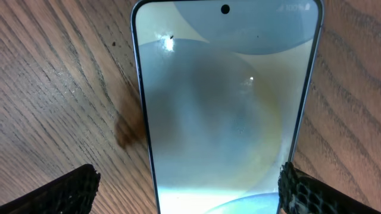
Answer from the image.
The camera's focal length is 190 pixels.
In your own frame, how far and which ways do you need to move to touch the phone at pixel x=226, y=107?
Roughly 1.7 centimeters to the right, 3.3 centimeters up and 1.0 centimeters forward.
